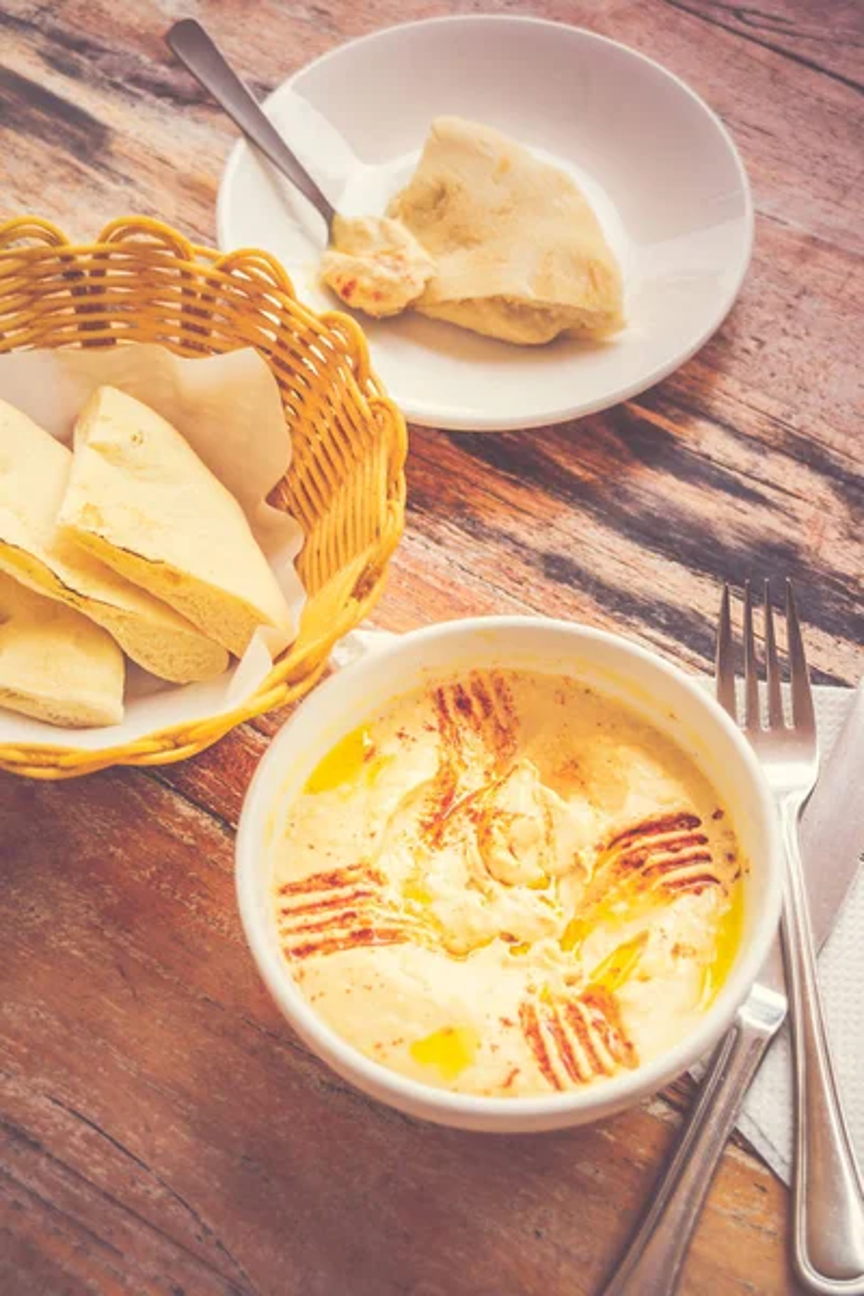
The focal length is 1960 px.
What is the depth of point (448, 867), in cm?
46.4
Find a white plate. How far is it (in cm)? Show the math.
Position in the image: (571, 126)
Edge pixels: (238, 143), (744, 268)
Size in the image = √((744 - 238)² + (268 - 143)²) = 521 px
Actual size ≈ 18.0 cm
Distance from the camera = focal length · actual size / size in the image = 1960 · 18.0 / 521 = 67.7 cm
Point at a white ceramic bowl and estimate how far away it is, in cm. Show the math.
Position in the image: (528, 653)
Edge pixels: (238, 895), (761, 783)
Size in the image = √((761 - 238)² + (895 - 783)²) = 535 px
Actual size ≈ 12.7 cm
Distance from the camera = focal length · actual size / size in the image = 1960 · 12.7 / 535 = 46.5 cm
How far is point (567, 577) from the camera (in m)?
0.574
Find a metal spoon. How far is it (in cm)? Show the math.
Position in the image: (243, 109)
Edge pixels: (176, 22), (331, 225)
Size in the image = √((331 - 176)² + (225 - 22)²) = 255 px
Actual size ≈ 8.8 cm
Distance from the camera = focal length · actual size / size in the image = 1960 · 8.8 / 255 = 67.6 cm
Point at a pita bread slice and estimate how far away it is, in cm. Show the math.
Position in the image: (169, 523)
Edge pixels: (78, 417), (277, 649)
Size in the image = √((277 - 78)² + (649 - 417)²) = 306 px
Actual size ≈ 8.0 cm
Distance from the camera = focal length · actual size / size in the image = 1960 · 8.0 / 306 = 51.2 cm
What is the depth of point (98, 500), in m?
0.508
